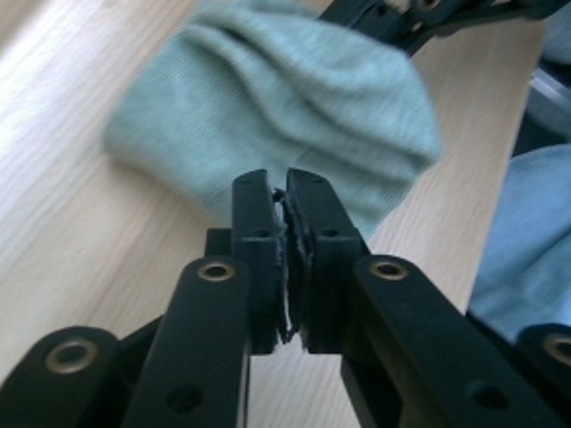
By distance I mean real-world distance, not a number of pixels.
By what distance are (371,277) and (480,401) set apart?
25mm

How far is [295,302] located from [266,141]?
0.045 metres

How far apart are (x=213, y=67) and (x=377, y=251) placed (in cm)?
8.1

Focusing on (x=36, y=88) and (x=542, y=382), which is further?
(x=36, y=88)

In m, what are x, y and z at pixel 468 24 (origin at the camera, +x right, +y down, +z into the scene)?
(0.047, -0.049, 0.113)

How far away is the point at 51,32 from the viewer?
0.417 feet

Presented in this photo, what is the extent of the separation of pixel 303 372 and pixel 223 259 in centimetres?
7.0

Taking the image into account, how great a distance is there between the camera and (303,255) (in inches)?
3.29

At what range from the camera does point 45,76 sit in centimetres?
12.3

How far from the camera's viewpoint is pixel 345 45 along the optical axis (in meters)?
0.110

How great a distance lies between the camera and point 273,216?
8.6cm

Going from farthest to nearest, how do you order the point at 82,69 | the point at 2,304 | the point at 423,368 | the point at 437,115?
1. the point at 437,115
2. the point at 82,69
3. the point at 2,304
4. the point at 423,368

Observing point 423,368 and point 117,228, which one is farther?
point 117,228

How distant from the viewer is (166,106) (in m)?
0.117

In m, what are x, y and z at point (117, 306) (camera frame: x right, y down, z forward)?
(-0.048, 0.026, 0.117)

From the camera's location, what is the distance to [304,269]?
8.3cm

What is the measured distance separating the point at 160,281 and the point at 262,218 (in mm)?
52

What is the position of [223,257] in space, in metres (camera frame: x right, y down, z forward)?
(-0.012, 0.008, 0.077)

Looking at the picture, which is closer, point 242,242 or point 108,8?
point 242,242

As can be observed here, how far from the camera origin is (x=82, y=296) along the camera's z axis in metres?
0.114

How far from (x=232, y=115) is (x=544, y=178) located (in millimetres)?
237

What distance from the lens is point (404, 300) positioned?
6.7 cm

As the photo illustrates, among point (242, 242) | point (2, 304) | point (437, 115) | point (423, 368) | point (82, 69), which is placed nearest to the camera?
point (423, 368)
